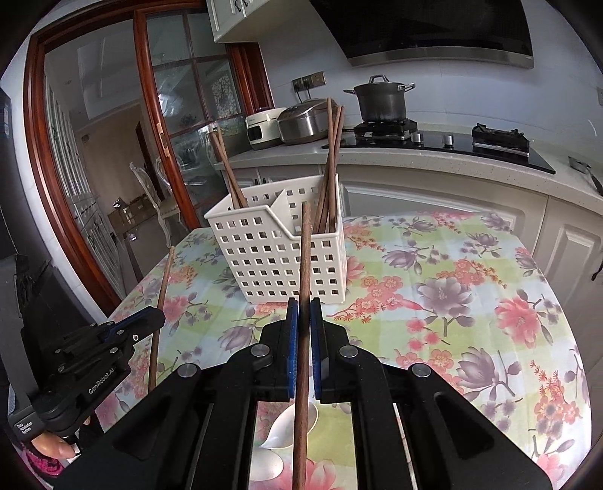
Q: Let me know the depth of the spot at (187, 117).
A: Maybe 117.9 cm.
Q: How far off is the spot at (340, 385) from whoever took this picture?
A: Somewhere near 6.7 cm.
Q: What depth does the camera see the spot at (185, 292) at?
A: Maybe 38.8 cm.
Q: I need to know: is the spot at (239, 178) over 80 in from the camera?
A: No
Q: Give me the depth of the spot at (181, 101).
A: 110.7 cm.
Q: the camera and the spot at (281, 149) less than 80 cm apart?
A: No
